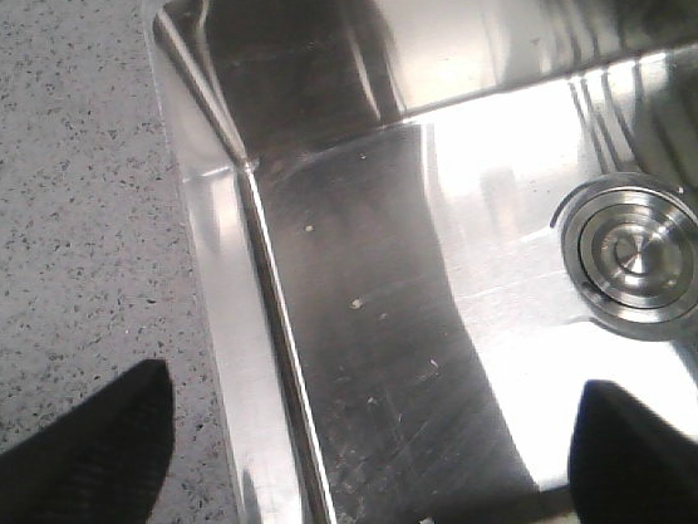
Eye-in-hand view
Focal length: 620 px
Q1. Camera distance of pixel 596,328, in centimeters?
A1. ~46.7 cm

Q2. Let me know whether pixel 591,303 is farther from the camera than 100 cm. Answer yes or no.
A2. no

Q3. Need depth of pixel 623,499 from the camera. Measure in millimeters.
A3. ~96 mm

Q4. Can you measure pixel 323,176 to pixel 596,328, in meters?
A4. ~0.239 m

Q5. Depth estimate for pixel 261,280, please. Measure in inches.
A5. ~18.3 in

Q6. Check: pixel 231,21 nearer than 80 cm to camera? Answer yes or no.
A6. yes

